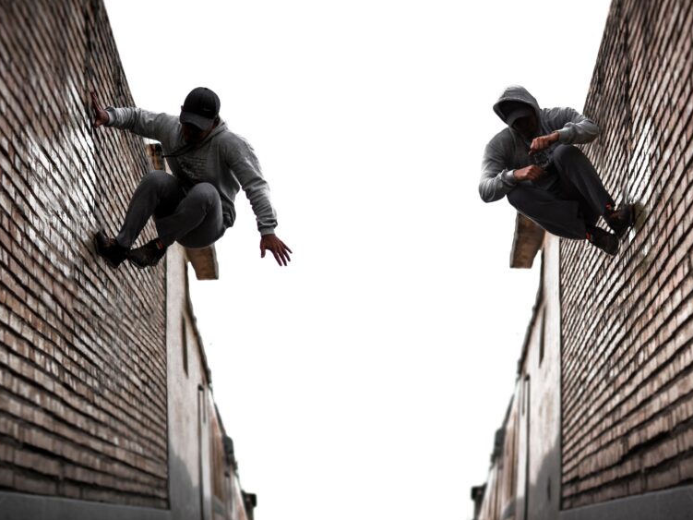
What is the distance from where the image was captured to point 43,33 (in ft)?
15.8

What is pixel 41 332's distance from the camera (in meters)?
4.81

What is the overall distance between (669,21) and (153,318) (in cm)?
579

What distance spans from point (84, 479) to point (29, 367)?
1.33 metres

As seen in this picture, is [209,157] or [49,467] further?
[209,157]

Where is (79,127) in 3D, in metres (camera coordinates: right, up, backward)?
(-1.61, 0.80, -5.60)

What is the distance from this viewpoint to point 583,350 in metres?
7.72

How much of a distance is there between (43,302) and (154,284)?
4.03 m

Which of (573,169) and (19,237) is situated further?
(573,169)

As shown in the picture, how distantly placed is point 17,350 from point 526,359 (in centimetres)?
983

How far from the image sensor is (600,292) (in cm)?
675

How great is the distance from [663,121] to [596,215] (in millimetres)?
1156

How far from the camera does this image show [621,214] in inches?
209

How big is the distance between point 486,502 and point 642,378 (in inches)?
610

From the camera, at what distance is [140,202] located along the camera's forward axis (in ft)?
19.1

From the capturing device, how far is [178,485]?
9.94 m

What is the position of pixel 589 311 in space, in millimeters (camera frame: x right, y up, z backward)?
(1952, -416, -7369)

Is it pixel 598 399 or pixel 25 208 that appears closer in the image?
pixel 25 208

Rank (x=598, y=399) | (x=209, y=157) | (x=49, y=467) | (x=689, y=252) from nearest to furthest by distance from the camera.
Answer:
(x=689, y=252) → (x=49, y=467) → (x=209, y=157) → (x=598, y=399)

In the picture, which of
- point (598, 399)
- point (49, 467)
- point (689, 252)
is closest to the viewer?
point (689, 252)

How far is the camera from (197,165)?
5.84 metres

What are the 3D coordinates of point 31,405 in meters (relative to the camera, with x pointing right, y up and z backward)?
(-1.56, -0.72, -4.59)

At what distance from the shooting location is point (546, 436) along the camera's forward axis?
10.2 meters
